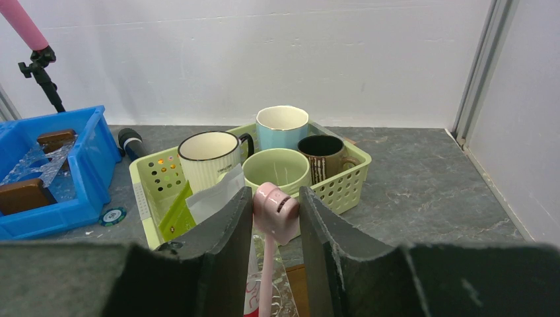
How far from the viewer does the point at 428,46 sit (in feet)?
1.82

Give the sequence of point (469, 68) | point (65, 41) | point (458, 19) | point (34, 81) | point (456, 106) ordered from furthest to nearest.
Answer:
point (34, 81) > point (65, 41) > point (456, 106) > point (469, 68) > point (458, 19)

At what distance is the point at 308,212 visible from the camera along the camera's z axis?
0.11 meters

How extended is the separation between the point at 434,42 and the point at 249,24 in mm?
367

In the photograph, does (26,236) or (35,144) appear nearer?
(26,236)

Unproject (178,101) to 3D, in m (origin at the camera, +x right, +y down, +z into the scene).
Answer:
(-0.251, -0.146, 0.716)

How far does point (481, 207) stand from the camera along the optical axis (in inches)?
16.20

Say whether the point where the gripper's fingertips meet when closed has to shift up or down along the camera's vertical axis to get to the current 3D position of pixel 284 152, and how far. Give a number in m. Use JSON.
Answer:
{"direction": "up", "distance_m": 0.026}

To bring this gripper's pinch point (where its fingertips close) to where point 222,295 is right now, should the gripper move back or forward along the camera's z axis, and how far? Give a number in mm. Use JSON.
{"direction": "back", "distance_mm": 82}

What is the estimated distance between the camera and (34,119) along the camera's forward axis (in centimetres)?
52.5

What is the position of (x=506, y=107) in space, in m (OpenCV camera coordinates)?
(0.390, -0.089, 0.483)

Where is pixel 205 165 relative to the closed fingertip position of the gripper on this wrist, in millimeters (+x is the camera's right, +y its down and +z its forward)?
(-97, -9, 237)

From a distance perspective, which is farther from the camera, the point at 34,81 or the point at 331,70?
the point at 34,81

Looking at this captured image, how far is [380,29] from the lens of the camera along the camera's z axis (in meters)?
0.55

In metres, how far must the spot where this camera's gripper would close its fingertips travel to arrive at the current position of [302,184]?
0.21

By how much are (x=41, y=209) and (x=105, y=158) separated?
148 millimetres

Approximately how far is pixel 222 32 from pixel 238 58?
6.2cm

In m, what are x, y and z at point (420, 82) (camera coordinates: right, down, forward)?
(0.295, -0.161, 0.591)

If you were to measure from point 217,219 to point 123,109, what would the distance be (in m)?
0.78

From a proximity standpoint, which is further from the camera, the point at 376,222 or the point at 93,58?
the point at 93,58

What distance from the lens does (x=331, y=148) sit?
42.6 centimetres

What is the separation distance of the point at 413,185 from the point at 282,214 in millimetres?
395

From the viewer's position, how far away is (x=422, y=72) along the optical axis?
0.58 m

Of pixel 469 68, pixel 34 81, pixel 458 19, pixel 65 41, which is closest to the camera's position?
pixel 458 19

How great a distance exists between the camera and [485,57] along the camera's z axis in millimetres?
528

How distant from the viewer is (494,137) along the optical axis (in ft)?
1.70

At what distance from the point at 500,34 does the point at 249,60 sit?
47.6cm
